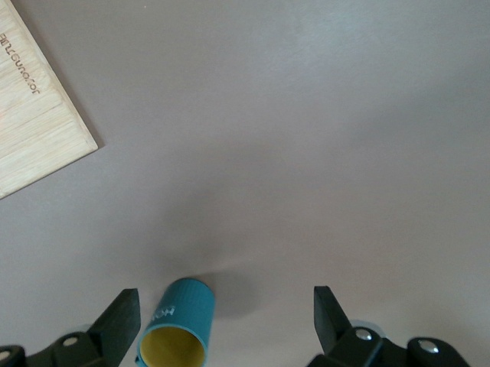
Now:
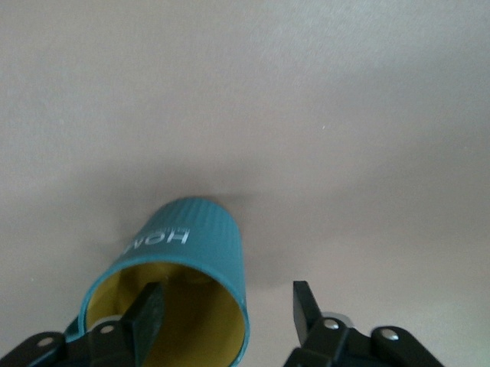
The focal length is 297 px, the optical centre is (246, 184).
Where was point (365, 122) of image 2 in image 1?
[272, 255]
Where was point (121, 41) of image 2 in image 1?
[145, 233]
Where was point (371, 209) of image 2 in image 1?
[286, 295]
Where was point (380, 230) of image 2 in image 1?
[294, 305]
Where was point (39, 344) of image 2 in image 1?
on the gripper
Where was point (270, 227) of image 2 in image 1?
[233, 309]
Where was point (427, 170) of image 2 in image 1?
[313, 274]
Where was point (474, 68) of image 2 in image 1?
[325, 224]
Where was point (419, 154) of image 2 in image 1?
[306, 266]
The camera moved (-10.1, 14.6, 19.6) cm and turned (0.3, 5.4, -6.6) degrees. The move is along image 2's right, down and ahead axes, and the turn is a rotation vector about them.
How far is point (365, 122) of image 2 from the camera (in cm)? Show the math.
Match in image 1: (272, 255)
Lens distortion: small
Corrected for the turn = (272, 255) rotated by (-0.3, -5.4, 6.6) degrees = (236, 257)
Shift in y = 257 - 122 = 135 px
Pixels from centre = 257 - 184 = 73 px
Depth = (focal length · move down - pixels from centre · move ahead) / shift = (297 · 14.6 - 73 · 19.6) / 135 = (4336.2 - 1430.8) / 135 = 2905.4 / 135 = 21.5 cm
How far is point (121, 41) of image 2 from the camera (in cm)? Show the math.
Match in image 1: (145, 233)
Lens distortion: small
Corrected for the turn = (145, 233) rotated by (-0.3, -5.4, 6.6) degrees = (107, 222)
Shift in y = 222 - 41 = 181 px
Pixels from centre = 222 - 184 = 38 px
Depth = (focal length · move down - pixels from centre · move ahead) / shift = (297 · 14.6 - 38 · 19.6) / 181 = (4336.2 - 744.8) / 181 = 3591.4 / 181 = 19.8 cm
